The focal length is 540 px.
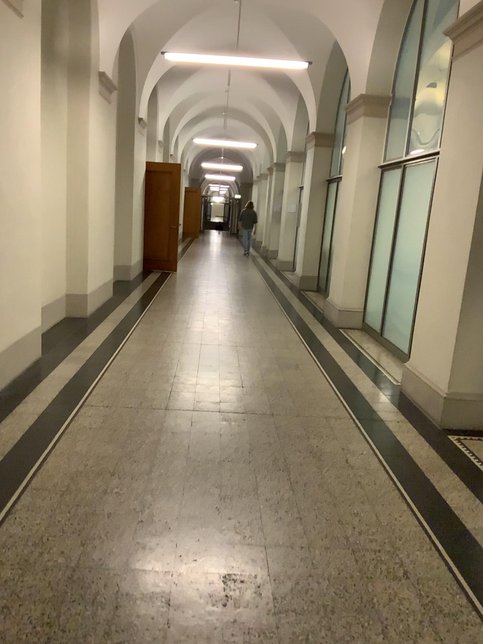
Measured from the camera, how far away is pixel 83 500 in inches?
106

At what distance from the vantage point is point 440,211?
14.3ft

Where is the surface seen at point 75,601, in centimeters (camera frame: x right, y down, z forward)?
(-63, 106, 203)

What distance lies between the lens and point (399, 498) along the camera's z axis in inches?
116

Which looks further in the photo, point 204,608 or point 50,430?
point 50,430

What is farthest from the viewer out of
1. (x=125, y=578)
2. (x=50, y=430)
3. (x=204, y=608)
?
(x=50, y=430)

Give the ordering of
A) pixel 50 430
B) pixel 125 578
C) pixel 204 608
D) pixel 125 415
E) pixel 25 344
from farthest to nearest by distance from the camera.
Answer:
pixel 25 344 > pixel 125 415 > pixel 50 430 > pixel 125 578 > pixel 204 608

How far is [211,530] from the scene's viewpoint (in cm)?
253

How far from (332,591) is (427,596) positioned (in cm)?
39

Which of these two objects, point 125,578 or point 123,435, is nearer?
point 125,578

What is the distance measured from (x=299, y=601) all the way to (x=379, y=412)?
2.33 m

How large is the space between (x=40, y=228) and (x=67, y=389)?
1.57 meters

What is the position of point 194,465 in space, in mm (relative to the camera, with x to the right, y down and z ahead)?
(-287, 855, 3156)

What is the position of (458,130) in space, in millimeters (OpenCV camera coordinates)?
(1664, -1463, 4145)

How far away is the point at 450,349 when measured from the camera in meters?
3.88

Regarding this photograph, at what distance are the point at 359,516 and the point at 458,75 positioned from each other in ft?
11.2

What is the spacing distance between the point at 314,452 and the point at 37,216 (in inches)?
121

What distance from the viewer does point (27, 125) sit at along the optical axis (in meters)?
4.05

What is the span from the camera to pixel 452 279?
4117 mm

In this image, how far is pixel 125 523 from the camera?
2.53 m

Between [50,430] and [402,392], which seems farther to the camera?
[402,392]

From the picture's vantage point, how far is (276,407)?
13.7 ft

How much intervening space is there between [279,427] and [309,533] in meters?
1.26
